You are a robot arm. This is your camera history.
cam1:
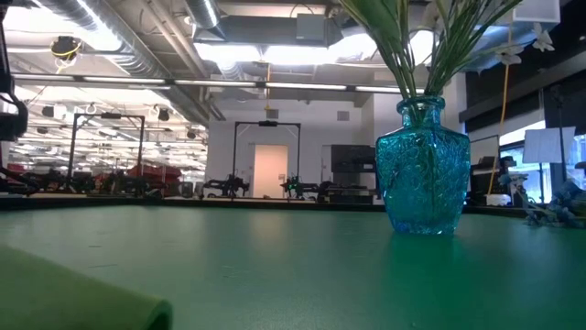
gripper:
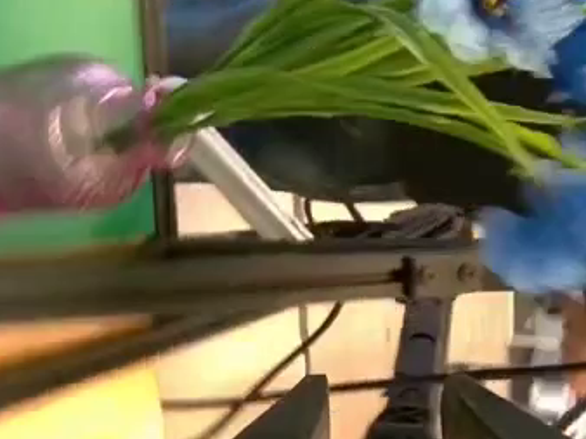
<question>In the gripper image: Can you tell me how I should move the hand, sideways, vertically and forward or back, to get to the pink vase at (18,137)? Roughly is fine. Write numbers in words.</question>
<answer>Left: five inches; up: two inches; forward: five inches.</answer>
